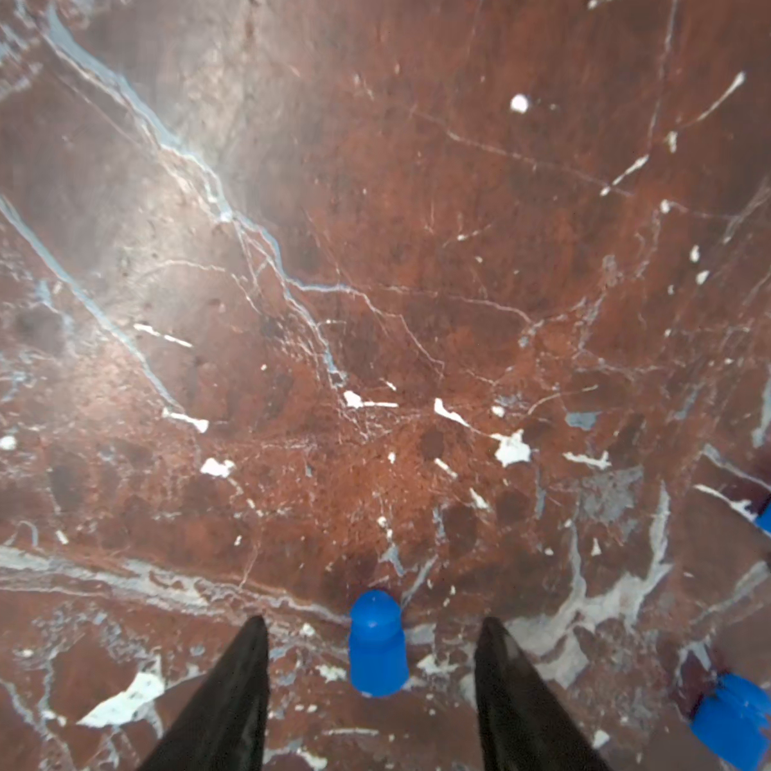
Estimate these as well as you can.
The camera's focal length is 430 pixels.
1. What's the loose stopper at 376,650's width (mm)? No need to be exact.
16 mm
